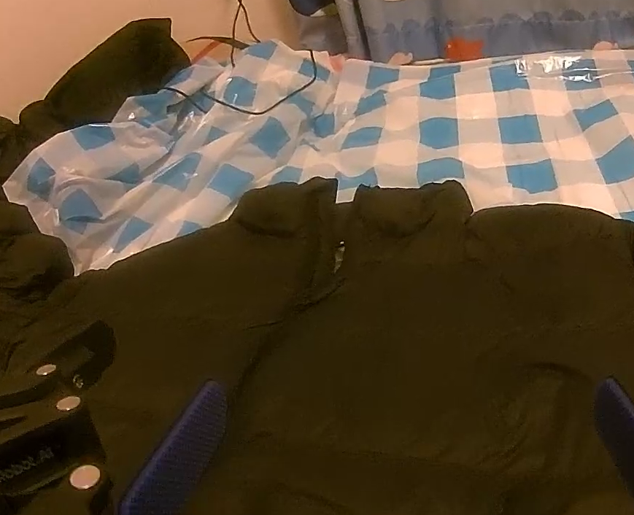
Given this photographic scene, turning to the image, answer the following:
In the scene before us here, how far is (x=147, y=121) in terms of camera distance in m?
0.60

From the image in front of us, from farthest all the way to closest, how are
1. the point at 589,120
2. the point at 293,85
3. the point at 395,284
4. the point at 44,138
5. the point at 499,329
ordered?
the point at 293,85, the point at 44,138, the point at 589,120, the point at 395,284, the point at 499,329

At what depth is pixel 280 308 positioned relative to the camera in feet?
0.94

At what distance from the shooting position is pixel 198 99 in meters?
0.66

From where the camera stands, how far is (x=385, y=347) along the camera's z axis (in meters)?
0.23

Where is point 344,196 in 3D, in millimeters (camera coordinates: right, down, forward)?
(29, -65, 480)

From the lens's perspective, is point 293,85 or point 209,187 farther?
point 293,85

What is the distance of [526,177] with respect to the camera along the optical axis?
0.41 metres

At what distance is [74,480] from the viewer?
0.07 m

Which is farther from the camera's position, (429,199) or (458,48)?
(458,48)

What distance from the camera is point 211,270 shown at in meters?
0.33

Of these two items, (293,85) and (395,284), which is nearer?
(395,284)

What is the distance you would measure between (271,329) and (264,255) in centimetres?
7.9

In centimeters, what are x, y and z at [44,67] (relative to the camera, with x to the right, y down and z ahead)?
(-61.5, -39.6, 78.4)

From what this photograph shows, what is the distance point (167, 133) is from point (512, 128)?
0.47 meters

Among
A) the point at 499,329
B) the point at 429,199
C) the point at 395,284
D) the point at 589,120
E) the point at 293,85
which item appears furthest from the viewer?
the point at 293,85

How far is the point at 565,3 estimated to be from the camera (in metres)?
0.68

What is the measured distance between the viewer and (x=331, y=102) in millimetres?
696

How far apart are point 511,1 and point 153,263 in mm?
797

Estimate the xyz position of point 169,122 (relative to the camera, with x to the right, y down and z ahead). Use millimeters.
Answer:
(-224, -194, 622)

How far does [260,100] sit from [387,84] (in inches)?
8.08

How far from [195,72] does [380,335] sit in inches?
24.73

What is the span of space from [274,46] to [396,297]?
2.059ft
